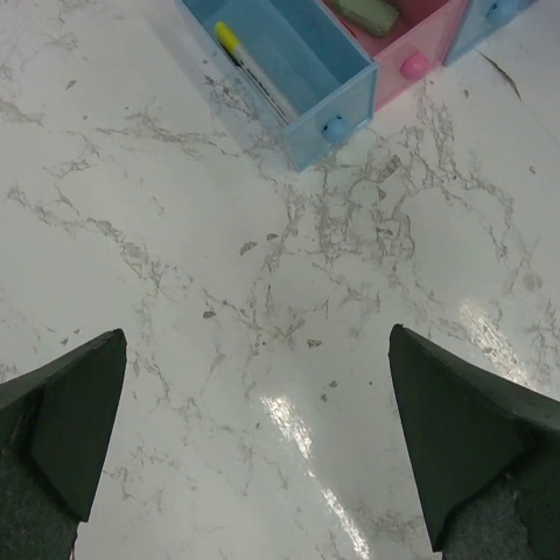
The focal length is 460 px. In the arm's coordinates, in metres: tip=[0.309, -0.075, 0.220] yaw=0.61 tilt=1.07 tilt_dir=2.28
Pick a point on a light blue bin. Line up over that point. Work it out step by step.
Light blue bin: at (299, 43)
Spot straight below the gripper: (308, 354)
Gap right in the image: about -0.002 m
Gap up in the image: about 0.256 m
Image right, in the arm's axes = (cos(yaw), sin(yaw)) = (cos(0.61), sin(0.61)) = (0.820, 0.573)
Image up, in the arm's axes = (-sin(yaw), cos(yaw)) = (-0.573, 0.820)
Move = gap right * image right + gap up * image up = -0.002 * (0.820, 0.573) + 0.256 * (-0.573, 0.820) = (-0.148, 0.209) m
New position = tip + move = (0.309, -0.075) + (-0.148, 0.209) = (0.161, 0.134) m
Distance to move = sqrt((-0.148)^2 + 0.209^2) = 0.256 m
Lined up before moving (within 0.02 m)? 0.256 >= 0.02, so no
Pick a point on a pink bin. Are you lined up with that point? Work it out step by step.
Pink bin: at (415, 46)
Spot straight below the gripper: (308, 354)
Gap right in the image: about 0.083 m
Gap up in the image: about 0.206 m
Image right, in the arm's axes = (cos(yaw), sin(yaw)) = (cos(0.61), sin(0.61)) = (0.820, 0.573)
Image up, in the arm's axes = (-sin(yaw), cos(yaw)) = (-0.573, 0.820)
Move = gap right * image right + gap up * image up = 0.083 * (0.820, 0.573) + 0.206 * (-0.573, 0.820) = (-0.050, 0.216) m
New position = tip + move = (0.309, -0.075) + (-0.050, 0.216) = (0.259, 0.141) m
Distance to move = sqrt((-0.050)^2 + 0.216^2) = 0.222 m
Lined up (within 0.02 m)? 0.222 >= 0.02, so no
